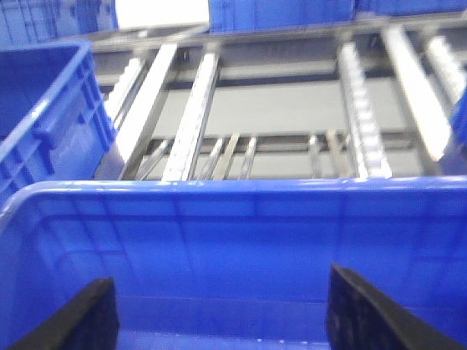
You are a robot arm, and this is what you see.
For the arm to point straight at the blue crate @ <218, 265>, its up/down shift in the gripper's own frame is 13.9cm down.
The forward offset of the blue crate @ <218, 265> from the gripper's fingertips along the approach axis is 25.4cm.
